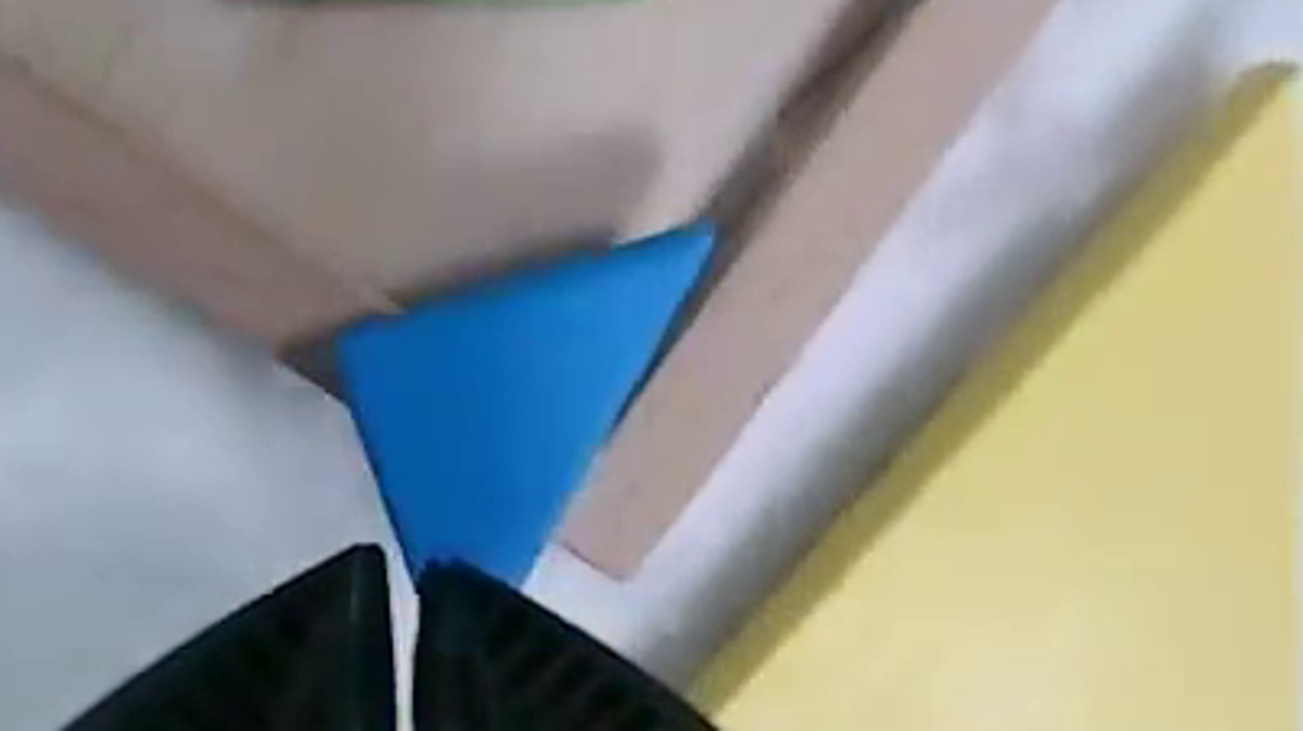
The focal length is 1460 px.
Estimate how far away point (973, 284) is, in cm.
13.8
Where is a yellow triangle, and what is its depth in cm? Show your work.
Position in the image: (1054, 615)
Endpoints: (975, 371), (1297, 659)
Apparent span = sqrt((1297 - 975)**2 + (659 - 371)**2) = 432 px
Actual span ~ 4.1 cm
Distance = focal length * actual span / apparent span = 1460 * 4.1 / 432 = 13.9 cm
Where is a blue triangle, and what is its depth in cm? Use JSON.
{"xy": [489, 388], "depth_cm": 12.9}
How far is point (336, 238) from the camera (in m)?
0.138
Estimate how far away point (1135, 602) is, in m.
0.137
